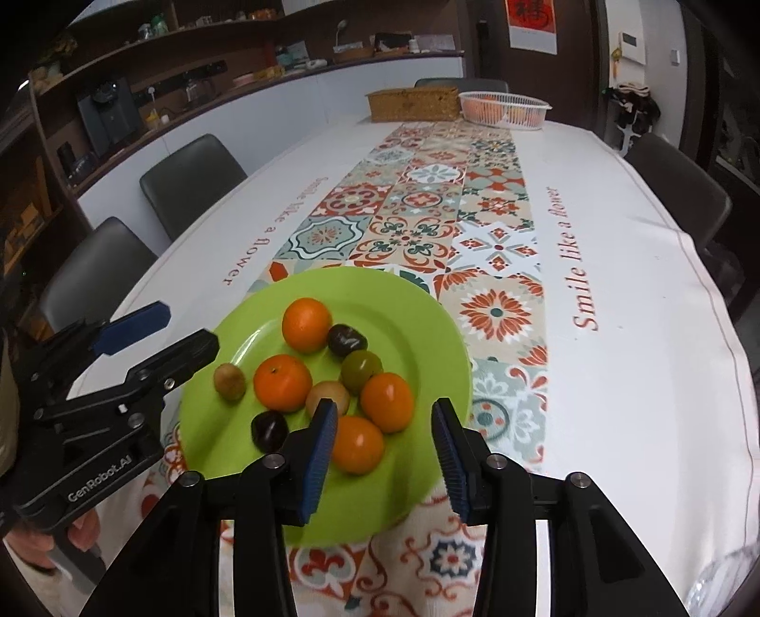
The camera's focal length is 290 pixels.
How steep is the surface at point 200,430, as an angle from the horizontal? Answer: 19 deg
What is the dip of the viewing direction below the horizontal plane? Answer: 47 deg
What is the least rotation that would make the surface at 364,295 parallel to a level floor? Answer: 16 deg
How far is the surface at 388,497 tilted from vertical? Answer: 75 deg
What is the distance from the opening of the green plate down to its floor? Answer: 16 mm
